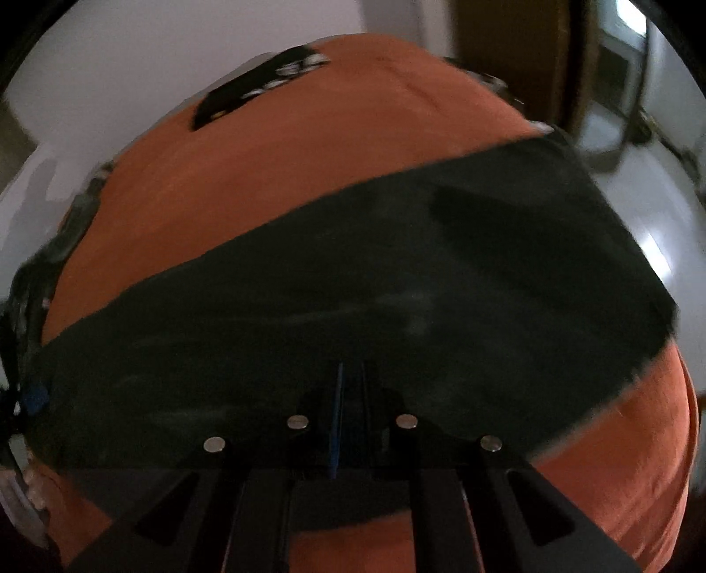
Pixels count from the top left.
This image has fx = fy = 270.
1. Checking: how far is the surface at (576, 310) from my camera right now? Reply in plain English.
The depth of the surface at (576, 310) is 143 mm.
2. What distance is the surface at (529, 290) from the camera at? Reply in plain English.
The surface at (529, 290) sits 159 mm from the camera.
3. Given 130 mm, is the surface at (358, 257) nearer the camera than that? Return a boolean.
false
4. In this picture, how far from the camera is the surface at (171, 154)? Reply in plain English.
In camera coordinates, the surface at (171, 154) has a depth of 434 mm.
